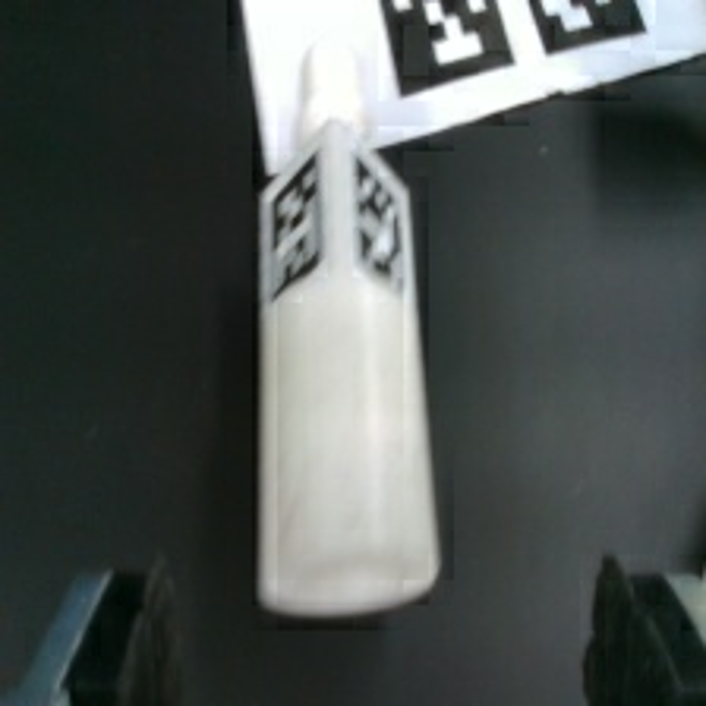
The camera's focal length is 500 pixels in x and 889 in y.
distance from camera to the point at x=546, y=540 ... 14.8 centimetres
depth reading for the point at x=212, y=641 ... 13.4 centimetres
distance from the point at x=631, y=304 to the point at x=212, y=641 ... 14.7 centimetres
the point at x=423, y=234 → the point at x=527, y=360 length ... 4.1 centimetres
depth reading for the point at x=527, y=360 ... 16.2 centimetres
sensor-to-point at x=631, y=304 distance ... 17.1 centimetres
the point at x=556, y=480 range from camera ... 15.2 centimetres
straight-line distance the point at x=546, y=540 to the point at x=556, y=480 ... 1.1 centimetres
